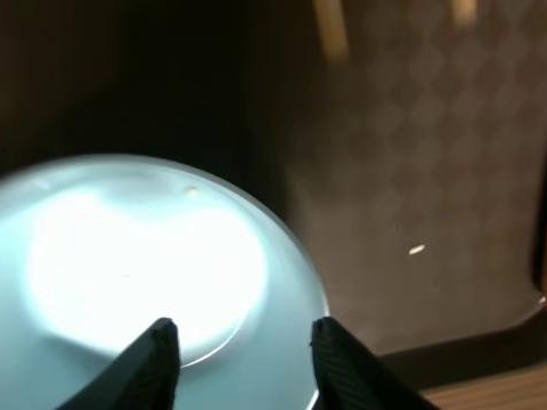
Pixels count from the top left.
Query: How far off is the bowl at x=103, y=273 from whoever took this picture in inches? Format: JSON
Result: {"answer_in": 5.2}
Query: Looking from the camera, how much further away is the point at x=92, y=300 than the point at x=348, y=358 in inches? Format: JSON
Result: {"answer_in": 2.5}
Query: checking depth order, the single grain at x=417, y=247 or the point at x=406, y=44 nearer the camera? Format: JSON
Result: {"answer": "point at x=406, y=44"}
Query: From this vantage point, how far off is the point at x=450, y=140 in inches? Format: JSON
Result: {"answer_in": 6.2}
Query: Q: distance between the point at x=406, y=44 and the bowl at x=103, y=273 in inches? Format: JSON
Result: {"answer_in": 5.6}
